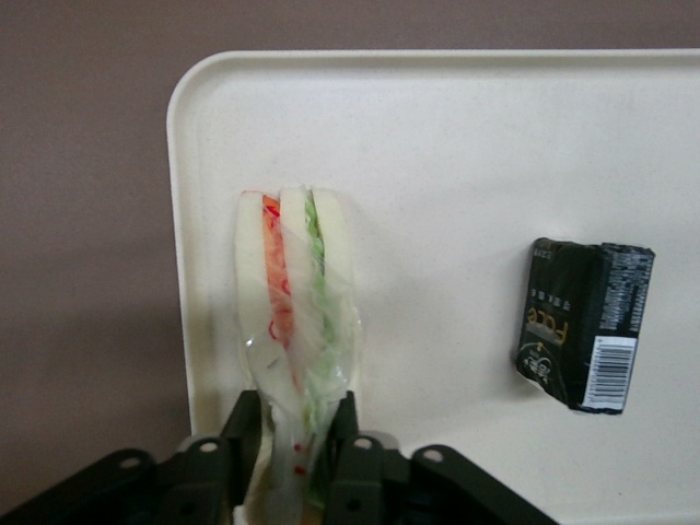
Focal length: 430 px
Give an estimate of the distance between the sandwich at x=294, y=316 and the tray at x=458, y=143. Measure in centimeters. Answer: 12.4
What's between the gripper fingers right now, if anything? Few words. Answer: a wrapped sandwich
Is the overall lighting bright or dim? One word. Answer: Dim
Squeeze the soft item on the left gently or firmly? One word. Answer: Gently
